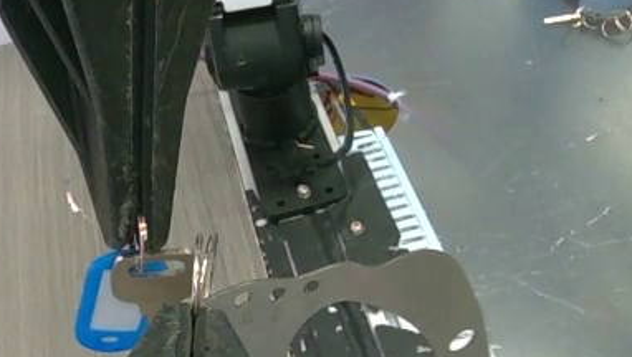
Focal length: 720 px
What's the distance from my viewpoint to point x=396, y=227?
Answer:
22.2 inches
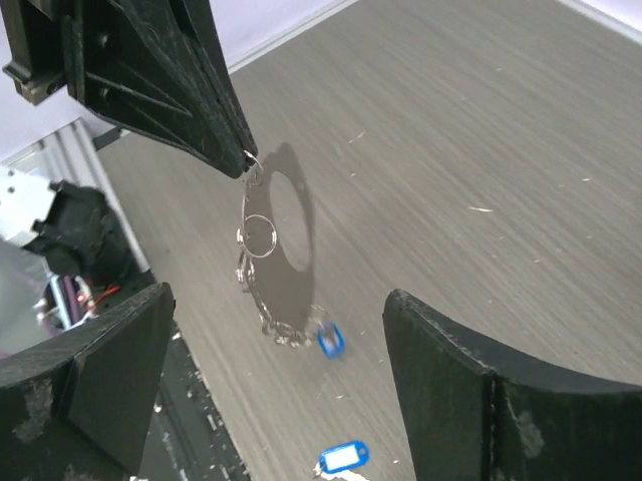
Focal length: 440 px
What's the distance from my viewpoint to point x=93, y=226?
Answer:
17.6 inches
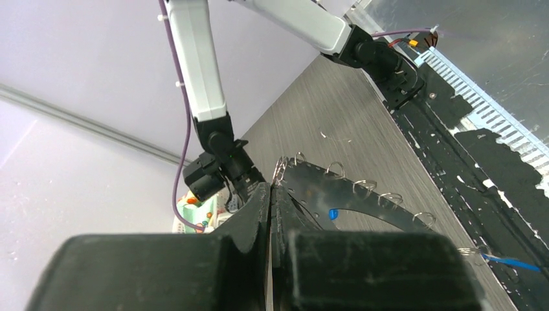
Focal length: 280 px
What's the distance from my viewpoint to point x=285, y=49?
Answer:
32.7 inches
